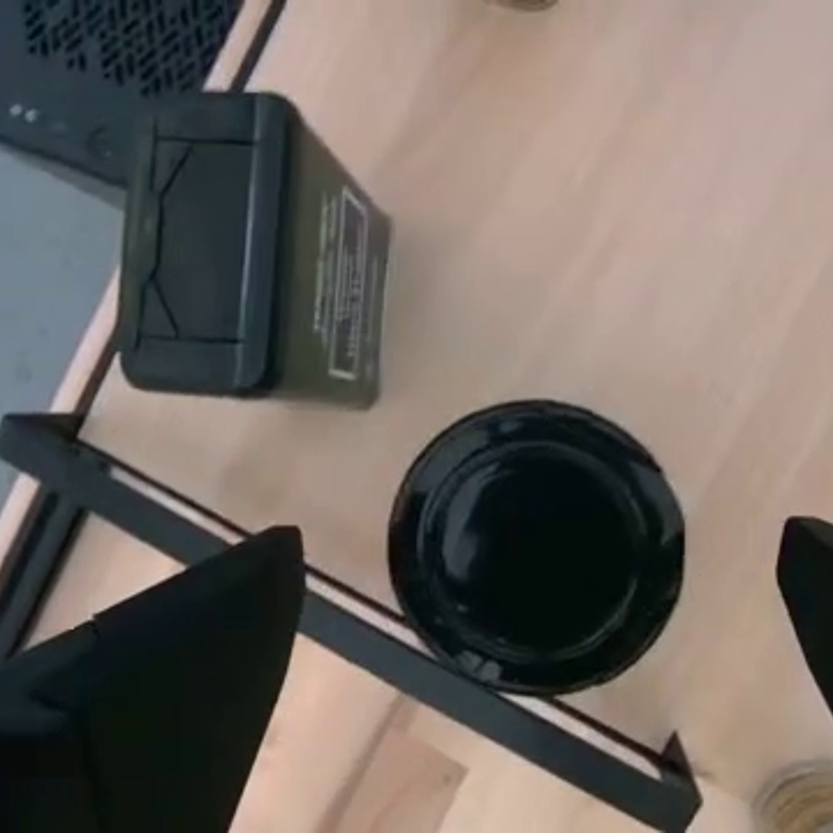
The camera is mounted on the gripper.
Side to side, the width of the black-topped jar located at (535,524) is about 44 mm.
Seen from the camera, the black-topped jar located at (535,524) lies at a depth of 109 mm.
